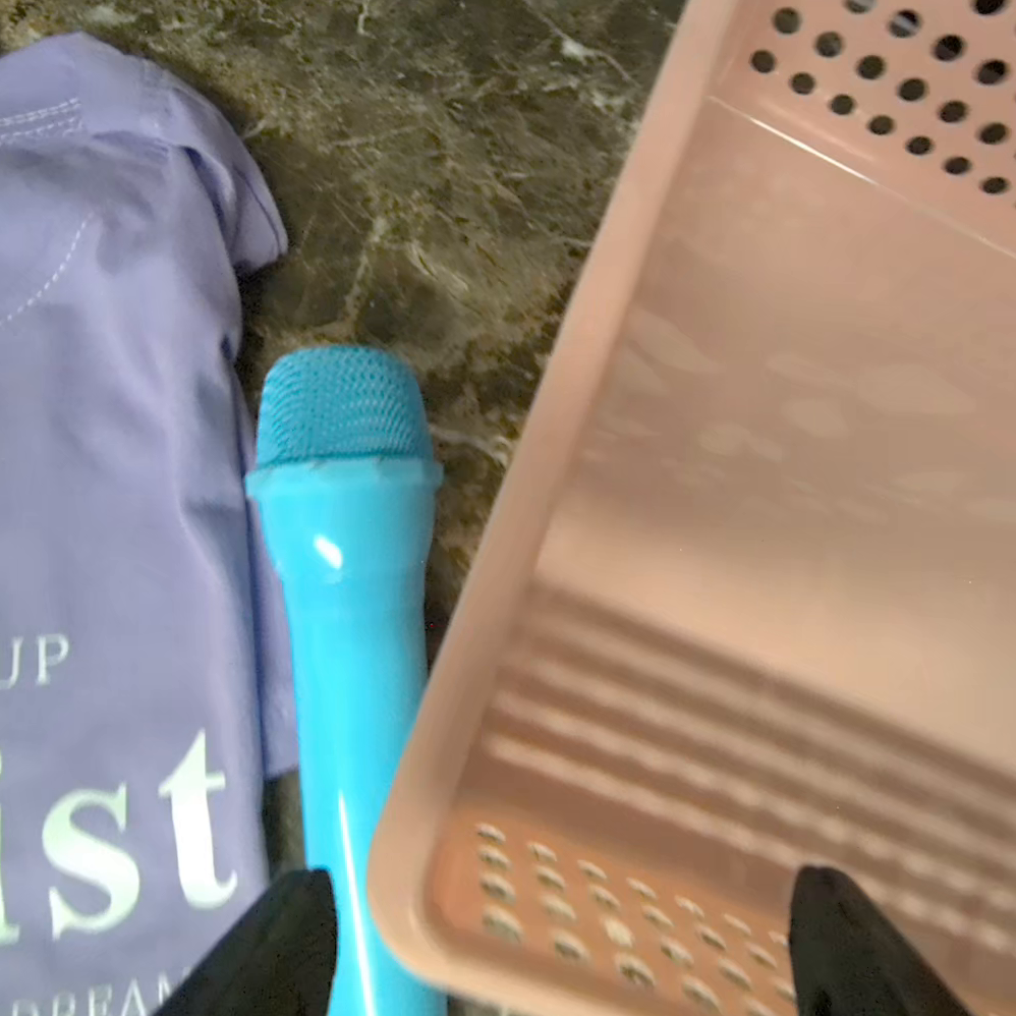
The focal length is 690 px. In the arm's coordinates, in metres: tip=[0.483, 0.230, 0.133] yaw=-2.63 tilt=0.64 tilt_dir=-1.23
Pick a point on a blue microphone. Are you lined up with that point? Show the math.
Blue microphone: pixel (342, 484)
Where the gripper would land if lowered straight down: (510, 753)
Gap right in the picture: about -0.044 m
Gap up in the picture: about 0.065 m
Picture right, in the arm's axes = (cos(yaw), sin(yaw)) = (cos(-2.63), sin(-2.63)) = (-0.872, -0.490)
Picture up, in the arm's axes = (-sin(yaw), cos(yaw)) = (0.490, -0.872)
Move = gap right * picture right + gap up * picture up = -0.044 * (-0.872, -0.490) + 0.065 * (0.490, -0.872) = (0.070, -0.035) m
Goal = tip + move = (0.483, 0.230) + (0.070, -0.035) = (0.553, 0.195) m
Length of the move = sqrt(0.070^2 + (-0.035)^2) = 0.078 m
Lined up (within 0.02 m)? 0.078 >= 0.02, so no
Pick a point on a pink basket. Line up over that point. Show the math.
Pink basket: pixel (1007, 577)
Where the gripper would land if lowered straight down: (510, 753)
Gap right in the picture: about 0.170 m
Gap up in the picture: about 0.051 m
Picture right, in the arm's axes = (cos(yaw), sin(yaw)) = (cos(-2.63), sin(-2.63)) = (-0.872, -0.490)
Picture up, in the arm's axes = (-sin(yaw), cos(yaw)) = (0.490, -0.872)
Move = gap right * picture right + gap up * picture up = 0.170 * (-0.872, -0.490) + 0.051 * (0.490, -0.872) = (-0.123, -0.128) m
Goal = tip + move = (0.483, 0.230) + (-0.123, -0.128) = (0.360, 0.102) m
Length of the move = sqrt((-0.123)^2 + (-0.128)^2) = 0.178 m
Already lined up (within 0.02 m)? 0.178 >= 0.02, so no
